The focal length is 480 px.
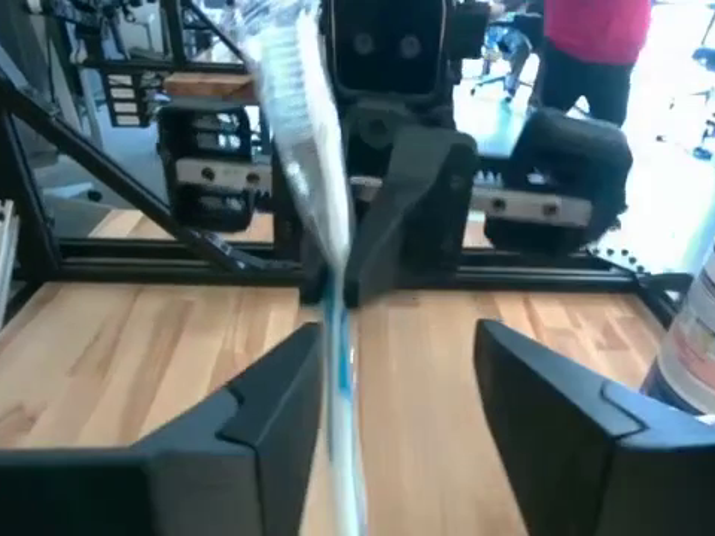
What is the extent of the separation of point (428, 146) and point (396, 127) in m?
0.029

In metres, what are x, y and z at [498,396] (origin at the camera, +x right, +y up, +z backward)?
(0.027, -0.025, -0.093)

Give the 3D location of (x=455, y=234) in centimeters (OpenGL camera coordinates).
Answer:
(3.7, 1.3, -18.5)

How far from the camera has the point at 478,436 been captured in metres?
0.413

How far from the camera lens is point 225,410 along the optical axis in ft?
0.218

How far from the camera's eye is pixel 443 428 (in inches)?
16.49

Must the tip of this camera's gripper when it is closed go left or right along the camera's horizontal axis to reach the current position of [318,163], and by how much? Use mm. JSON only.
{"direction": "left", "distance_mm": 22}

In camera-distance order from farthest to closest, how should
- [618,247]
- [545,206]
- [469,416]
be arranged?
[618,247]
[469,416]
[545,206]

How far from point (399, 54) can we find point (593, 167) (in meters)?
0.087

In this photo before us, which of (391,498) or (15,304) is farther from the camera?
(15,304)

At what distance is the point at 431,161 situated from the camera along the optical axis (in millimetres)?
168

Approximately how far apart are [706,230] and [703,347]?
2.629 meters

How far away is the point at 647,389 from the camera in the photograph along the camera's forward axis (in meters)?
0.406

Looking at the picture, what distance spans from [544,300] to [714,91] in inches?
176.59

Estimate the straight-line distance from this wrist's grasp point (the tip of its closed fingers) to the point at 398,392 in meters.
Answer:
0.356

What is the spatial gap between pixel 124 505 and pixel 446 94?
0.196m

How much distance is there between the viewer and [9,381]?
1.458ft

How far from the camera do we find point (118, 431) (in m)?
0.404

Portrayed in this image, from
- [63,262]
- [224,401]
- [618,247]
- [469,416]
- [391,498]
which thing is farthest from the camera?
[618,247]

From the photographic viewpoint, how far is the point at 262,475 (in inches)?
2.39

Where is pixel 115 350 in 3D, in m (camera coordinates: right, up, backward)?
(-0.240, -0.082, -0.482)

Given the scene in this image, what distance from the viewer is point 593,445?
64 mm

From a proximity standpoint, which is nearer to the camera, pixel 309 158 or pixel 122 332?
pixel 309 158

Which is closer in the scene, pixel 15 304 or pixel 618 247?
pixel 15 304

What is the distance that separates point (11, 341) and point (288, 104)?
1.660 feet

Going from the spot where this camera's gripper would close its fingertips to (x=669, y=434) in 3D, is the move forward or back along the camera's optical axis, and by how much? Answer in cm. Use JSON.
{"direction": "back", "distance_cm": 5.0}

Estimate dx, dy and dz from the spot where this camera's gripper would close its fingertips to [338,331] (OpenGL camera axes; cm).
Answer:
(-1.7, 0.1, -2.2)
